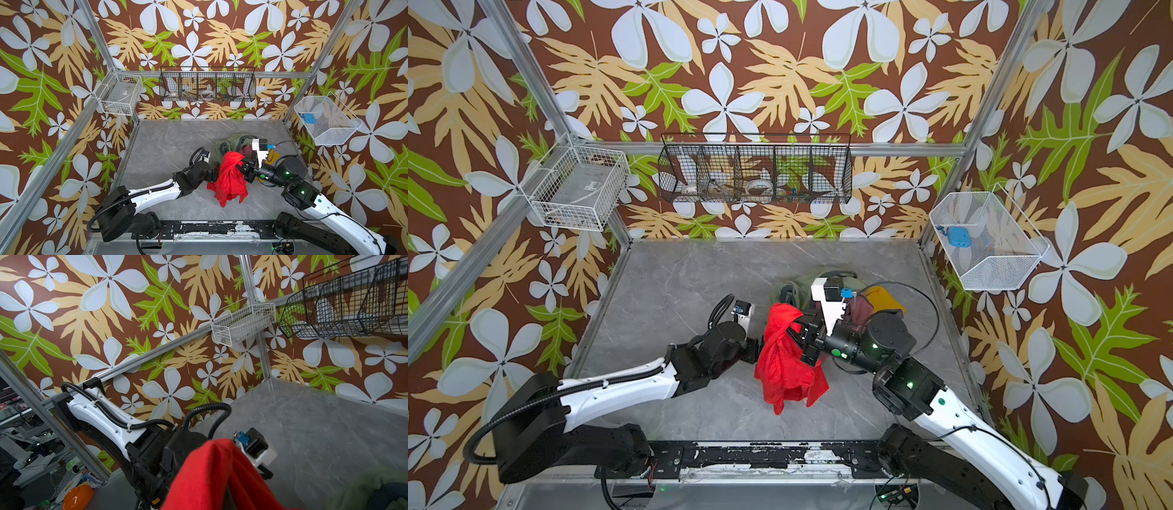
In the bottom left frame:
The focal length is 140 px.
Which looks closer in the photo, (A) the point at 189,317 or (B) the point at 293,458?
(B) the point at 293,458

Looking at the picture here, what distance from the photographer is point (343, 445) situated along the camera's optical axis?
42.4 cm

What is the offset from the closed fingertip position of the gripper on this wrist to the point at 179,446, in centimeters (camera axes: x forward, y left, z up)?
(10.8, 3.3, -3.5)

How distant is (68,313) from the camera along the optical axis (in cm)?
50.7

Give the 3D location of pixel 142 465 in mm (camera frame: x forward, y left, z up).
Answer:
(246, 104, -134)

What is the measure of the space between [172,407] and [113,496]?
408mm

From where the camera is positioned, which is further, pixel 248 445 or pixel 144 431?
pixel 144 431

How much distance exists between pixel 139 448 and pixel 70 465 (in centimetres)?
84.9

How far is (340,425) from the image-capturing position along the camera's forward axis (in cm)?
47.7

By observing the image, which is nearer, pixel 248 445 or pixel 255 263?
pixel 248 445

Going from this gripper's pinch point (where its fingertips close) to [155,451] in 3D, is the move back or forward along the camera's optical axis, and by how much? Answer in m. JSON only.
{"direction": "forward", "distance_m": 0.166}

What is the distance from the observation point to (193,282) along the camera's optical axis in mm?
644

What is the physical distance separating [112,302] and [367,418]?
96.8 centimetres

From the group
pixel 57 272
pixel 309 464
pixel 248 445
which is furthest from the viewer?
pixel 57 272

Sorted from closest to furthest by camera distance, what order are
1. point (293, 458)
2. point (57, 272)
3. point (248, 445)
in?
point (248, 445), point (293, 458), point (57, 272)

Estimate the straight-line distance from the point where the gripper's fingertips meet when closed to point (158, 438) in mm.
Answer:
210

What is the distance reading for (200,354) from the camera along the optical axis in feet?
2.429

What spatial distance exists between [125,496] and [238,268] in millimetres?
1074

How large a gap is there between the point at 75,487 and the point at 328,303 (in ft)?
3.947

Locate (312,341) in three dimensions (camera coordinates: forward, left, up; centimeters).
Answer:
(61.1, -46.4, 16.1)

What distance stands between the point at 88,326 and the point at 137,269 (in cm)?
27.6

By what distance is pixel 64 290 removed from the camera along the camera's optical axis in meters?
0.490

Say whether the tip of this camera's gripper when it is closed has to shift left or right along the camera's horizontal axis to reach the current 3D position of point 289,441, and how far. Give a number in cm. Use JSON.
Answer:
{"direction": "right", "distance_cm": 30.0}

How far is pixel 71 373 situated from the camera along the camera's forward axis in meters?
0.551

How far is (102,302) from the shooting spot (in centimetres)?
53.7

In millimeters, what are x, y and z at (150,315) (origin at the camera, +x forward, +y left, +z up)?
(607, 227, 264)

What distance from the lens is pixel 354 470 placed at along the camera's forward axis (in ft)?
1.203
